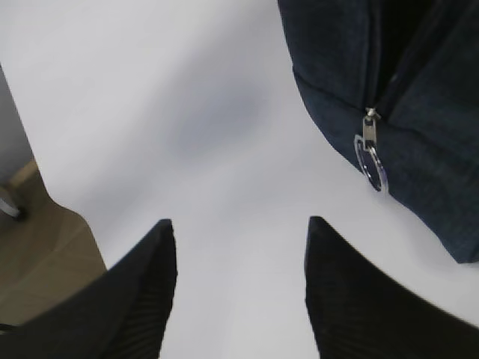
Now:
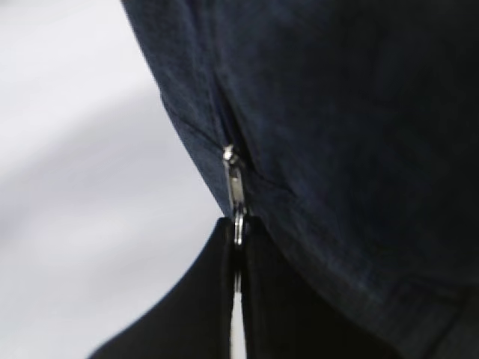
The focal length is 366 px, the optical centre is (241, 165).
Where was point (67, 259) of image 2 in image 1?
[200, 196]
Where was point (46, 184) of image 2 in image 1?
[151, 143]
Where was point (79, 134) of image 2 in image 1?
[156, 95]
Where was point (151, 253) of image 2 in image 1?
[263, 178]
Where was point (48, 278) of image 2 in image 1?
[191, 211]
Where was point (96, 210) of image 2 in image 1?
[204, 155]
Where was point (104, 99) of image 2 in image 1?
[162, 58]
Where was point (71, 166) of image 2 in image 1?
[164, 125]
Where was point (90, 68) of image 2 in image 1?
[133, 30]
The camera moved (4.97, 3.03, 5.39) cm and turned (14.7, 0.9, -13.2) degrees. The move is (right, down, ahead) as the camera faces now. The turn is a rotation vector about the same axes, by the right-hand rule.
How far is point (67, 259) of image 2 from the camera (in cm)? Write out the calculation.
Same point in image 1: (200, 196)
Lens distortion: small
With the camera's turn undone = (200, 196) rotated by (-14.7, -0.9, 13.2) degrees = (174, 282)
Shift in x = 174 − 67 = 107 px
Pixels from centre = 174 − 241 = -67 px
Depth = (focal length × move right − pixels from centre × move ahead) ÷ shift = (366 × 4.97 − (-67) × 5.39) ÷ 107 = (1819.02 − (-361.13)) ÷ 107 = 2180.15 ÷ 107 = 20.4 cm
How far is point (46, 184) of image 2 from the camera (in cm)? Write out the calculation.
Same point in image 1: (151, 143)
Lens distortion: small
With the camera's turn undone = (151, 143) rotated by (-14.7, -0.9, 13.2) degrees = (141, 216)
Shift in x = 141 − 46 = 95 px
Pixels from centre = 141 − 241 = -100 px
Depth = (focal length × move right − pixels from centre × move ahead) ÷ shift = (366 × 4.97 − (-100) × 5.39) ÷ 95 = (1819.02 − (-539)) ÷ 95 = 2358.02 ÷ 95 = 24.8 cm
